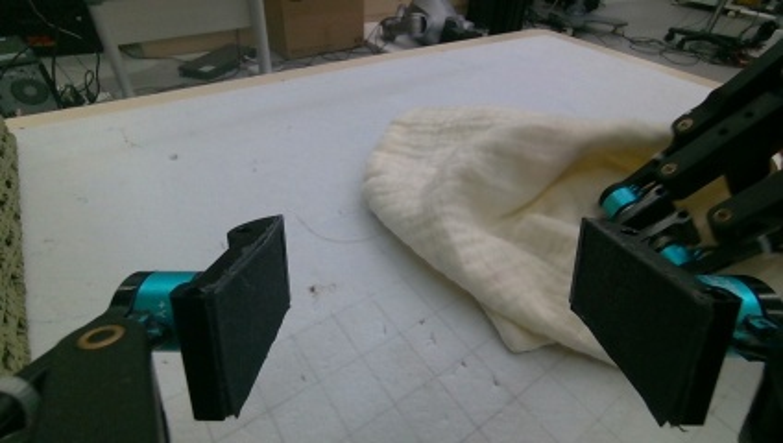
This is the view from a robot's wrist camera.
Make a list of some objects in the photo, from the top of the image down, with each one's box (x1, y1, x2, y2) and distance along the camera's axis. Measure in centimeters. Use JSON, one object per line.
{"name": "cardboard box", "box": [124, 28, 257, 57], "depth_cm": 215.4}
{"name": "cream cloth", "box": [364, 107, 670, 362], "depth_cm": 20.3}
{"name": "green woven fabric", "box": [0, 118, 30, 375], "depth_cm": 15.5}

